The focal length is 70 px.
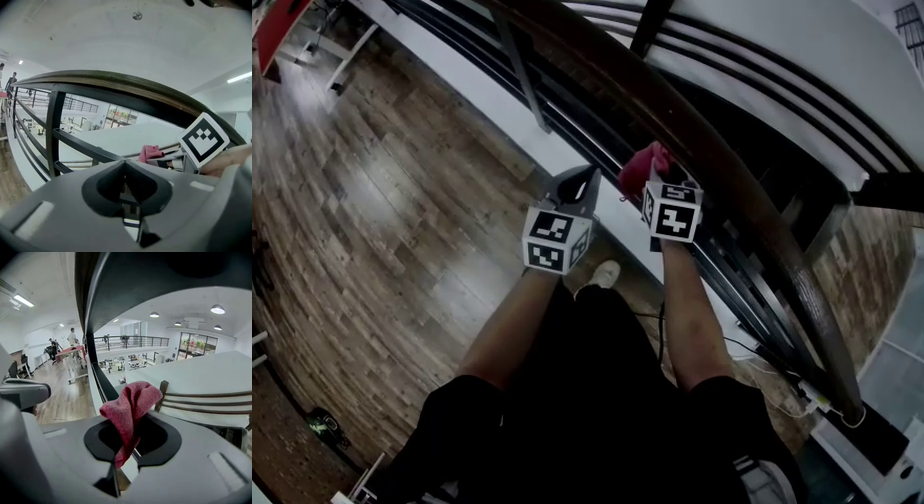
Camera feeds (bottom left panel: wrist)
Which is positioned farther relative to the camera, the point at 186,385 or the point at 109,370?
the point at 109,370

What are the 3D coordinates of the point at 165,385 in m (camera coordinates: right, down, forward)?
(0.898, 0.171, 1.540)

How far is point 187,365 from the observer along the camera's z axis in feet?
3.400

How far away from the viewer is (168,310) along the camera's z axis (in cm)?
319.9

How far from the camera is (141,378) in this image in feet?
8.135

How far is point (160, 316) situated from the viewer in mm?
3896

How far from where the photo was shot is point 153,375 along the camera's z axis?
190.5cm

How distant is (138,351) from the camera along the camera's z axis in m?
4.908

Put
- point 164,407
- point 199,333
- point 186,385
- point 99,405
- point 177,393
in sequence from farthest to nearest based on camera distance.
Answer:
point 199,333 → point 164,407 → point 177,393 → point 186,385 → point 99,405

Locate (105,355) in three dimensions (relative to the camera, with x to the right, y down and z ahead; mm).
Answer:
(-1163, -1271, 4047)

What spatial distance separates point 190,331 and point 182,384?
19.470ft

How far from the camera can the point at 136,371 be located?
2676mm

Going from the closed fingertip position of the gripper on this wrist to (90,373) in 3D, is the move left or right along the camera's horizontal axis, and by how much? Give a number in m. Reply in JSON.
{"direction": "left", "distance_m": 0.857}

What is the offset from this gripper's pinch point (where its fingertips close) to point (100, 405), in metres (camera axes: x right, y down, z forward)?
(-0.344, 0.309, 0.813)

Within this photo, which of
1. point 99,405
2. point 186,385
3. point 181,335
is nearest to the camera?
point 99,405

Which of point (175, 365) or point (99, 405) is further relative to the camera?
point (175, 365)

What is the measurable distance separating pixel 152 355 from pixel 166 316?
471.5cm

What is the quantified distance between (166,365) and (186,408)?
1026 millimetres

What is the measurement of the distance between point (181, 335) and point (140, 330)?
3.782 metres

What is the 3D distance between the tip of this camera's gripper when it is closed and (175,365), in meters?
1.540

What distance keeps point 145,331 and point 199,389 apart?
5.367m

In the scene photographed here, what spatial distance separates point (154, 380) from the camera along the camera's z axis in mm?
1909

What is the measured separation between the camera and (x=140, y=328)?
5.156m

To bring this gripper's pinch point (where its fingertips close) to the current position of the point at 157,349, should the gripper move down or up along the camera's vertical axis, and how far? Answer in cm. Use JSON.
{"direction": "up", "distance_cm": 246.1}

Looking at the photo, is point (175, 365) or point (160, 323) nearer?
point (175, 365)

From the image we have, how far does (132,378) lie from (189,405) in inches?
88.88

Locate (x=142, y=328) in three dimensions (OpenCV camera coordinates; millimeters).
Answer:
(1199, -3812, 4998)
